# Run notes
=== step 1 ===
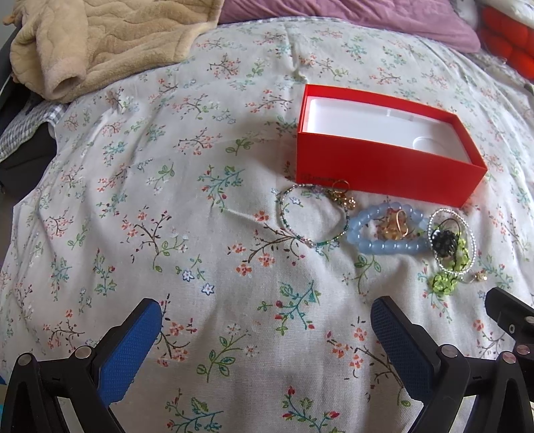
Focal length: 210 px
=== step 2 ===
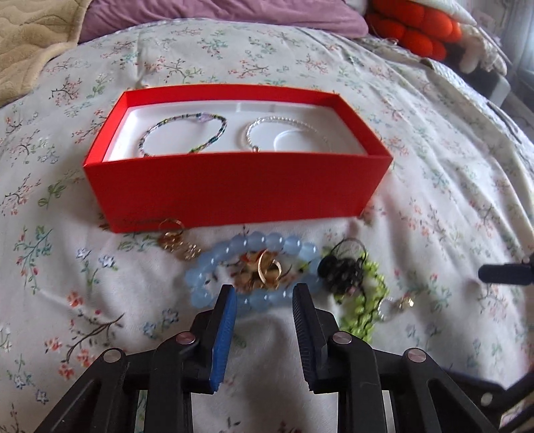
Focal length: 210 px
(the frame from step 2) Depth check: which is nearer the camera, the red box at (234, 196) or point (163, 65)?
red box at (234, 196)
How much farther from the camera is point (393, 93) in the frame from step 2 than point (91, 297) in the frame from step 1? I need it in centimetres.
15.1
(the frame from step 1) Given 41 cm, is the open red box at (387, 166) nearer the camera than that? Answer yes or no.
yes
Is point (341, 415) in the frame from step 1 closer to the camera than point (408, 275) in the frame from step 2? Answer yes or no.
yes
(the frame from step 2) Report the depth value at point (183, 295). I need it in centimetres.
12.8
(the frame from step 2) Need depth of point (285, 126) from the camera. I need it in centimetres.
17.6
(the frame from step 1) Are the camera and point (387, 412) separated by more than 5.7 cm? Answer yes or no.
yes
